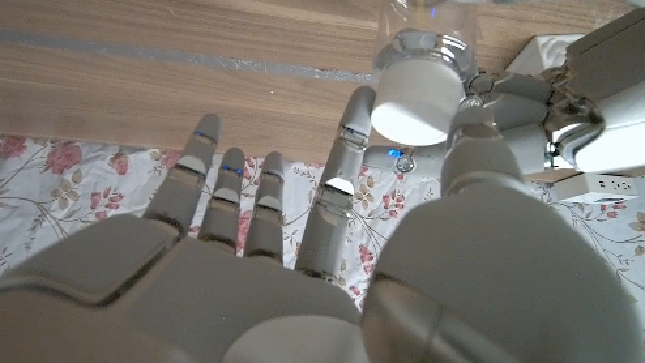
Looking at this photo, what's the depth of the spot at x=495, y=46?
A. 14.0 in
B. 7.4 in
A. 14.0 in
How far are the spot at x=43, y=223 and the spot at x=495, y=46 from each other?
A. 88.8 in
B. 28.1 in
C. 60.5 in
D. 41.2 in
B. 28.1 in
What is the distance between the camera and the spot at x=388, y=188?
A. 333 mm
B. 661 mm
B. 661 mm
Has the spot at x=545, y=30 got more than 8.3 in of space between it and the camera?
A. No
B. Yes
B. Yes
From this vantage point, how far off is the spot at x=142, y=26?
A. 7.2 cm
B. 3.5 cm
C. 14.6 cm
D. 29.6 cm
D. 29.6 cm
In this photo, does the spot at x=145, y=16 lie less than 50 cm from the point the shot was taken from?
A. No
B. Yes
B. Yes
